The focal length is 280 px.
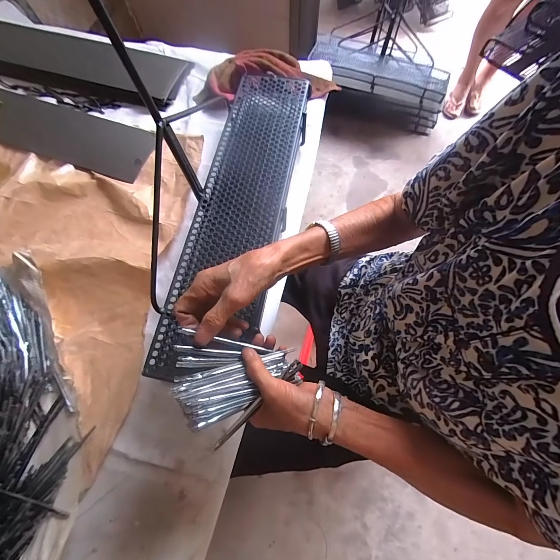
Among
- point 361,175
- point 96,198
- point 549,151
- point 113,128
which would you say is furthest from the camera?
point 361,175

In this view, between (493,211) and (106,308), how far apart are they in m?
0.580

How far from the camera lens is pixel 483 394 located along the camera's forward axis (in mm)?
223

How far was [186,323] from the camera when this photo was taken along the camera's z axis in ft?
1.031

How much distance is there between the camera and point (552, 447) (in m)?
0.168

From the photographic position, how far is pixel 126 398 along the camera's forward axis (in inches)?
18.04

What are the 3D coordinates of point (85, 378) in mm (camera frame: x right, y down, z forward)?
(-331, 168, 473)

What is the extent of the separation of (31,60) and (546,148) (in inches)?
51.00

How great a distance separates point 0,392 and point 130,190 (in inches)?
16.24

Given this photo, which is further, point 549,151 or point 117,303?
point 117,303

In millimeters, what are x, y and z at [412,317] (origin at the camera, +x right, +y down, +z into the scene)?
(150, 43, 315)

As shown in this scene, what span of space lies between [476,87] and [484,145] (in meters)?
1.572

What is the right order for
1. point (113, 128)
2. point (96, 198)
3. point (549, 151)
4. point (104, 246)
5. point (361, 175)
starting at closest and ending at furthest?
point (549, 151)
point (104, 246)
point (96, 198)
point (113, 128)
point (361, 175)

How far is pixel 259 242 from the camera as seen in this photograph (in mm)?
473

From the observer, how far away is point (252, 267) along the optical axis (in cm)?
30.6

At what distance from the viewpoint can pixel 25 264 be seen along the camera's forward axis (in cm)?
51.1

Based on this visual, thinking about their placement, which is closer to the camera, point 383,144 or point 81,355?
point 81,355

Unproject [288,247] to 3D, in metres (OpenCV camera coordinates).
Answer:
(0.011, -0.040, 0.336)

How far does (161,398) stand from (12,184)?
0.569m

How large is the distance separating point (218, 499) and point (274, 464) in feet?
0.470

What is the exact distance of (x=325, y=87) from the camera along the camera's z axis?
0.694 m

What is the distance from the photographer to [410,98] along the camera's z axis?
1.305 m

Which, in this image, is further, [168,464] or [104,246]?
[104,246]
